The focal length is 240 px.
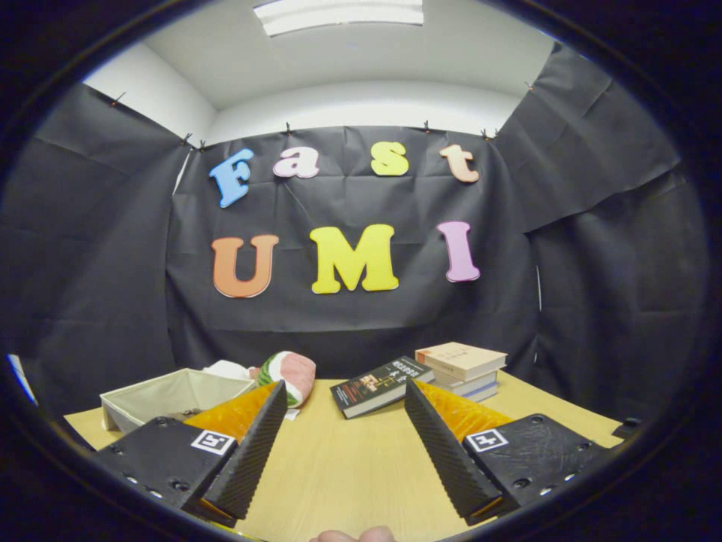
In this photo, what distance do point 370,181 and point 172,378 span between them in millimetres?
1142

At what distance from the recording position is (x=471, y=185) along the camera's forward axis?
3.569 ft

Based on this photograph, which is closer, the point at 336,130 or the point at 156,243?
the point at 156,243

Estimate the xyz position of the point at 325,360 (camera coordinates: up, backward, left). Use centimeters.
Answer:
(-42.1, -93.0, 14.5)

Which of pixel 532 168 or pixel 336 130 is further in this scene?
pixel 336 130

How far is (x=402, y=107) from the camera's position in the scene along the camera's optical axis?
124.3cm

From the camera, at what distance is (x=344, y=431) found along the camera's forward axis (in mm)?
430

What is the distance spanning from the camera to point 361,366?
931 millimetres

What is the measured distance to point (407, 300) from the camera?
0.98 meters

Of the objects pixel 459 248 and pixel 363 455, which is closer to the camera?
pixel 363 455

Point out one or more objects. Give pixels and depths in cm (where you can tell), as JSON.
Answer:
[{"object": "beige fabric storage box", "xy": [166, 396]}, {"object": "wooden table", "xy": [347, 466]}, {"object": "dark book", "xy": [380, 386], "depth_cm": 55.6}]

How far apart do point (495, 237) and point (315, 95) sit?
5.438 ft

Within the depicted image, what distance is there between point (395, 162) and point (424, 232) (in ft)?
1.47

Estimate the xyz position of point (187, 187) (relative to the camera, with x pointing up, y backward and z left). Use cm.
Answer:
(54.4, -102.0, 96.7)

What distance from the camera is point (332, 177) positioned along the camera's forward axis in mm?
1082

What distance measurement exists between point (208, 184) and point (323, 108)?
93.5 centimetres

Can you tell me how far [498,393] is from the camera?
513mm

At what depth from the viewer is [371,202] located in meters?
1.06
